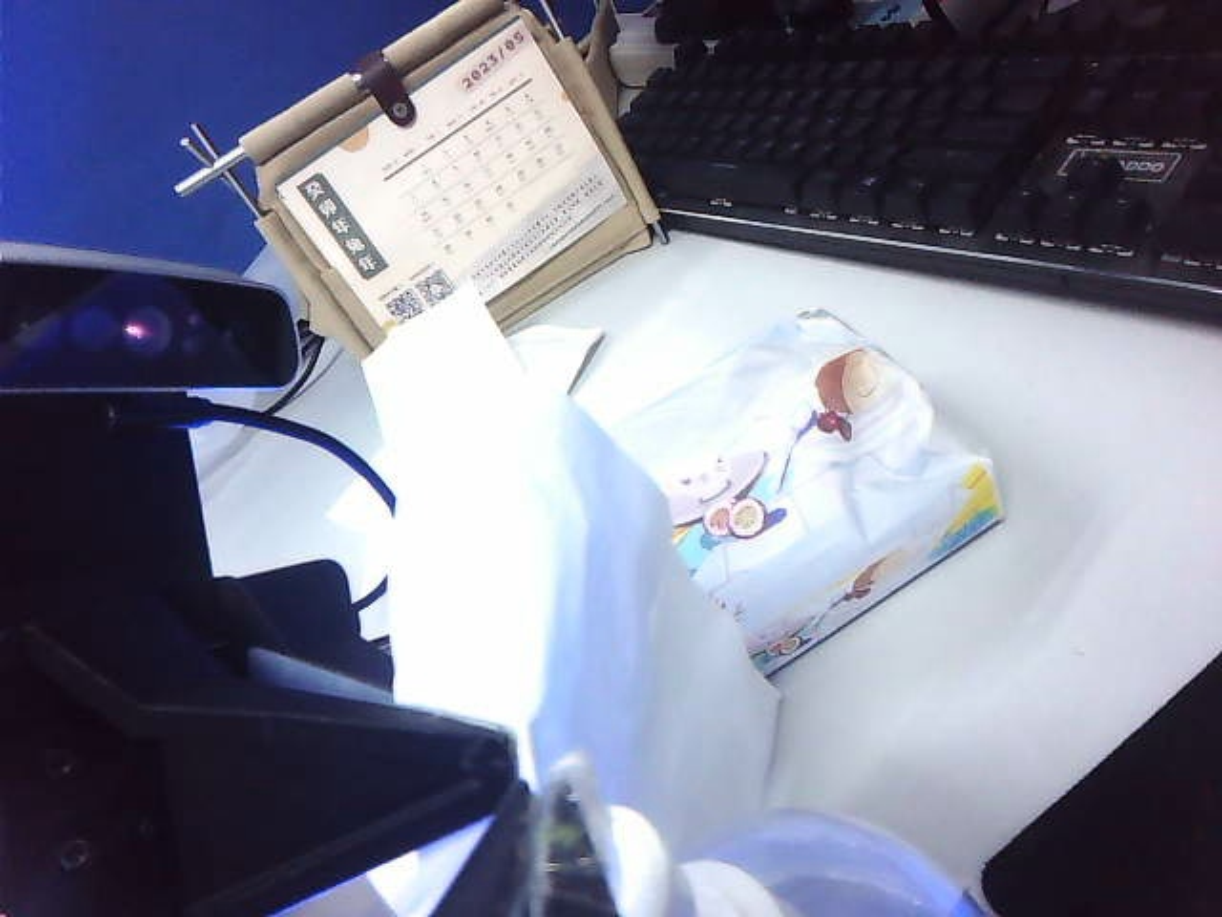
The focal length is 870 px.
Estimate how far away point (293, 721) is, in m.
0.136
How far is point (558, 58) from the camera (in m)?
0.473
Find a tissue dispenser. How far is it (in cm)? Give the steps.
Location: (821, 478)
Opposite edges: (731, 352), (890, 593)
Size in pixels = sqrt((890 - 731)^2 + (593 - 352)^2) = 289 px
True size: about 9.7 cm
Distance = focal length * true size / size in pixels = 870 * 9.7 / 289 = 29.2 cm
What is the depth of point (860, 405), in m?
0.280
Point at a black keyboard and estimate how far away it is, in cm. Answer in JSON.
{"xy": [919, 113], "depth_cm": 40.8}
